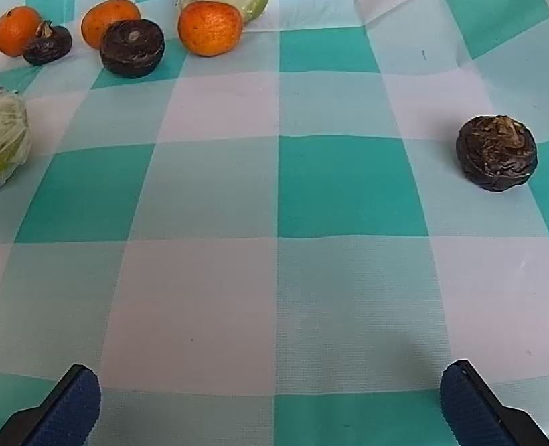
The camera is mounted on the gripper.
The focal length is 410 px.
How much distance separates the camera from the checked counter located at (336,278)?
=> 13.8 cm
Guess how far the point at (297,90) is from the lens.
=> 20.7 cm
Distance of the point at (262,28) relative to the checked counter located at (336,278)?
=> 19.2 cm
